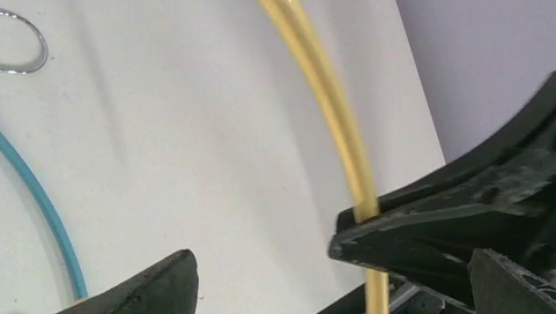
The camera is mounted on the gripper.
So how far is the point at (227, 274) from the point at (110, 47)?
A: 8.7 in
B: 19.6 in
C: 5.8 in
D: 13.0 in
A
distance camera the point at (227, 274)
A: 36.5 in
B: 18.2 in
B
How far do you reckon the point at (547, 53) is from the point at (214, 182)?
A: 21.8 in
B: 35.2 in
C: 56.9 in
A
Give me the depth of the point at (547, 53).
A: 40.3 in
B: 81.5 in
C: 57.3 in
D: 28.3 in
D
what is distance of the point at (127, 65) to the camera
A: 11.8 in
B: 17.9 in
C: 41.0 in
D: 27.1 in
B
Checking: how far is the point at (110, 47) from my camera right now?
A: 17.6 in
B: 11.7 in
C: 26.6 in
A
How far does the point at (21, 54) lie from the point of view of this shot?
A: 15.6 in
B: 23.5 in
A
